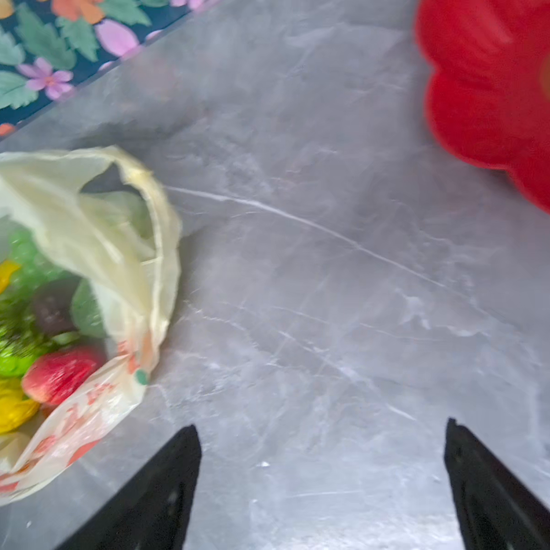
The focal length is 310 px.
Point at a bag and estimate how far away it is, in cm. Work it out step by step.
Location: (94, 243)
Edges: (20, 153), (20, 497)
Apparent span = 497 - 153 = 344 px
True span ~ 29.3 cm
Depth = focal length * true span / apparent span = 310 * 29.3 / 344 = 26.4 cm
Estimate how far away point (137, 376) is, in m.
0.264
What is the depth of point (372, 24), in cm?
29.8
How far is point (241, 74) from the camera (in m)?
0.339
